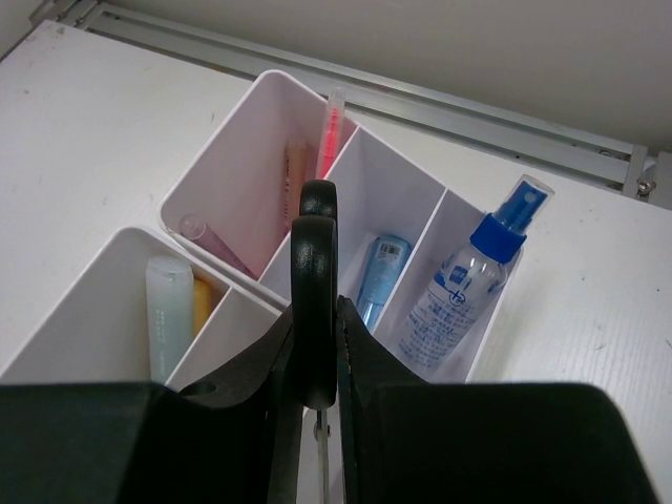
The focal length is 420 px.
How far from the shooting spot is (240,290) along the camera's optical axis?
0.177 meters

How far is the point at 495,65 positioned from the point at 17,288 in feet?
1.399

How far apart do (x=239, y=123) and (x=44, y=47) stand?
39.9 cm

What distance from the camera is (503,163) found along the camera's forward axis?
1.053 feet

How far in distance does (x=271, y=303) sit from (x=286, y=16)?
1.102ft

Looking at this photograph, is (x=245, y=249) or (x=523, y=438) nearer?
(x=523, y=438)

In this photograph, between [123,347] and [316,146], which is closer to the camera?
[123,347]

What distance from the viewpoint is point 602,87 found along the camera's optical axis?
1.047 feet

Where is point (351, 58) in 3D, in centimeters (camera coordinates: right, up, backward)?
(1.3, 19.4, -40.8)

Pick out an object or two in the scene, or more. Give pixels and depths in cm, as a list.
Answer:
- red pen [332,126]: 20.0 cm
- blue marker [376,281]: 27.1 cm
- blue-capped bottle [462,285]: 21.8 cm
- white bins [235,158]: 20.1 cm
- black-handled scissors [313,252]: 10.1 cm

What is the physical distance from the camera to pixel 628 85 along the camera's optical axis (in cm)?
30.9

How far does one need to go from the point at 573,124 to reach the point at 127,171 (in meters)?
0.389

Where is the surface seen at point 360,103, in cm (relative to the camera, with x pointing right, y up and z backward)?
(2.1, 14.1, -38.6)

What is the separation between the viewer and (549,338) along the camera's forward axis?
0.264 m

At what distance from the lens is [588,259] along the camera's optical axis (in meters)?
0.282

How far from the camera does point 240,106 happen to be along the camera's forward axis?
7.50 inches

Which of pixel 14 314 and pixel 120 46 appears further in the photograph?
pixel 120 46

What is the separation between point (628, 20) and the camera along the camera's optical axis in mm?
274
